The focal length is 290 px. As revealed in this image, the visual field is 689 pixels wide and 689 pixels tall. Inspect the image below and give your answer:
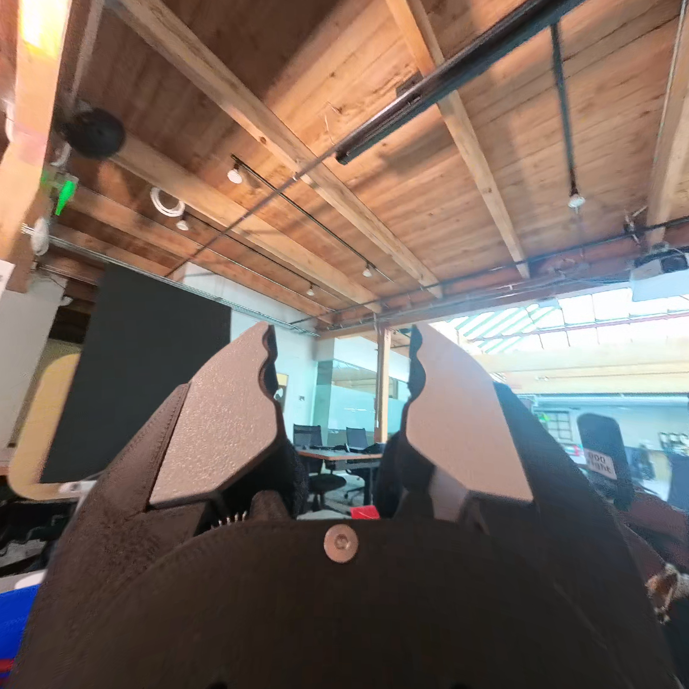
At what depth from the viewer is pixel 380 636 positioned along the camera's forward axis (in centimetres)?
4.0

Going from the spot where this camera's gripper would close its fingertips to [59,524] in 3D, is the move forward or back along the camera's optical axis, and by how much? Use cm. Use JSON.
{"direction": "forward", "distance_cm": 114.6}

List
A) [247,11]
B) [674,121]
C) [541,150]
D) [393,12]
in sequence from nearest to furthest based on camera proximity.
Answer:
[393,12], [247,11], [674,121], [541,150]

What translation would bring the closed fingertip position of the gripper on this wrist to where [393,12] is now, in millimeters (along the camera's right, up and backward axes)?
(269, 1797, -1431)

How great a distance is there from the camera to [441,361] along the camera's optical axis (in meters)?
0.10

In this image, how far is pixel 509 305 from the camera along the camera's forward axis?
426.5cm

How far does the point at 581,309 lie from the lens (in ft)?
16.26

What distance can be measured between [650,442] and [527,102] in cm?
536.4

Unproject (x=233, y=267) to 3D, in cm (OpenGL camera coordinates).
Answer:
(-182.0, 126.7, -473.8)

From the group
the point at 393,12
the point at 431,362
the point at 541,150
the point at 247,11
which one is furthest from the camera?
the point at 541,150

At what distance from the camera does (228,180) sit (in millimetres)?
3130

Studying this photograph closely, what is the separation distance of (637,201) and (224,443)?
4.49 metres

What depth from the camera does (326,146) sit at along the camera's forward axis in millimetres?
2659

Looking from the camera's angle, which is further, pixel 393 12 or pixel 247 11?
pixel 247 11

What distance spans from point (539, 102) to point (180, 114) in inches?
114.09

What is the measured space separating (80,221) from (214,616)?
568.0cm

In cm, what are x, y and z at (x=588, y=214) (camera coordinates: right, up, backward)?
(270.0, 144.2, -319.6)

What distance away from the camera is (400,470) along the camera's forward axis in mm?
79

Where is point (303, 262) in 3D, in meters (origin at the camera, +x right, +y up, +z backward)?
(-0.599, 1.186, -4.180)

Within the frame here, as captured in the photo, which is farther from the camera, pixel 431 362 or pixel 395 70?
pixel 395 70

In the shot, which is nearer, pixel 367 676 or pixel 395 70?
pixel 367 676

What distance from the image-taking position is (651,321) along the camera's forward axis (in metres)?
4.71

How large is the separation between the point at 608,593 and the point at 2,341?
7639mm

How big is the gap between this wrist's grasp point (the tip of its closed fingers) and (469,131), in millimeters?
2885

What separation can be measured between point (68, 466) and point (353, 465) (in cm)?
261.5

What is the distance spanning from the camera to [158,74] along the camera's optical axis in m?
2.19

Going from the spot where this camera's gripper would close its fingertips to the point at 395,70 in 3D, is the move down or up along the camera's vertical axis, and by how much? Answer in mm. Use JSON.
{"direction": "up", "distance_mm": 1942}
